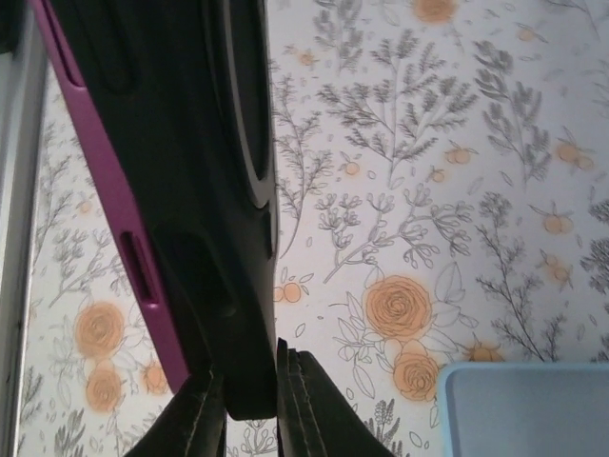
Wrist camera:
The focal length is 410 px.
<question>Does a rightward nudge carry the phone case at pixel 171,57 away from the centre or toward the centre of the image?</question>
<answer>toward the centre</answer>
<question>Suppose I mirror this picture across its vertical axis. Would the phone case at pixel 171,57 then appear on the left or right?</question>
<answer>right</answer>
